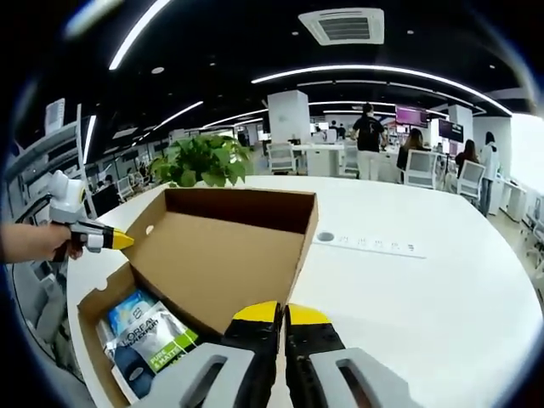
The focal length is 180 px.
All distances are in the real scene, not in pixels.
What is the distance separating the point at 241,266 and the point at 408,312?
0.839ft

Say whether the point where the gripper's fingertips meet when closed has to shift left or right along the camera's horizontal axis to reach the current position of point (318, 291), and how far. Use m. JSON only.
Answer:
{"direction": "right", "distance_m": 0.053}

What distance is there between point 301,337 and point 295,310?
1.02 inches

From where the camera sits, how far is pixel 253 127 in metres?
5.38

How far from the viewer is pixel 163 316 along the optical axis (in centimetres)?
16.5

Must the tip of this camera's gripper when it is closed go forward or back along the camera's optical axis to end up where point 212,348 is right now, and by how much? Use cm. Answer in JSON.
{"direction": "back", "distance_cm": 7.2}

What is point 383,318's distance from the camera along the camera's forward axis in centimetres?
20.1

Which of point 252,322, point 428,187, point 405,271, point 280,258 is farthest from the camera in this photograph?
point 428,187

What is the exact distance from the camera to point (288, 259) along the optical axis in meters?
0.17

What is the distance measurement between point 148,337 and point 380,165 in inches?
116.64

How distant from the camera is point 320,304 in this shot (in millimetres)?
250

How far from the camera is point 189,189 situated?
25.8cm

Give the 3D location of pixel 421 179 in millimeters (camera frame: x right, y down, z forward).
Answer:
(1901, -515, 1825)

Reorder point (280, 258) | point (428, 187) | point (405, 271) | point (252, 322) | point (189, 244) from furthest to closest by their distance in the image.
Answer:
point (428, 187) > point (405, 271) > point (189, 244) > point (280, 258) > point (252, 322)

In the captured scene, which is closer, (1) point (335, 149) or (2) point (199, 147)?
(2) point (199, 147)

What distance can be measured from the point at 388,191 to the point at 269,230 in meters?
0.69

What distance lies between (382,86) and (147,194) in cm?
609.2

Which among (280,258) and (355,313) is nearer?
(280,258)

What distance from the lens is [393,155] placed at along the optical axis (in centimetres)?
224.3

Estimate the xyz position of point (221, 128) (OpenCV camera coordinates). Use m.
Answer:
(-1.974, -3.045, 5.363)

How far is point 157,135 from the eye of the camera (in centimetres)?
482.5

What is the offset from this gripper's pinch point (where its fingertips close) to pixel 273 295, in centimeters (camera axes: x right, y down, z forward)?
(-1.7, 1.5, 2.5)

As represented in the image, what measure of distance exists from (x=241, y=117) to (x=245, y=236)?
6.21m

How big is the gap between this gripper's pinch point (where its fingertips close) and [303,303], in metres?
0.15

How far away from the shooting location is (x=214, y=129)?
535.5cm

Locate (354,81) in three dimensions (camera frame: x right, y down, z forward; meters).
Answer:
(2.057, -3.785, 3.579)

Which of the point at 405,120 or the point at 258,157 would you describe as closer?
the point at 405,120
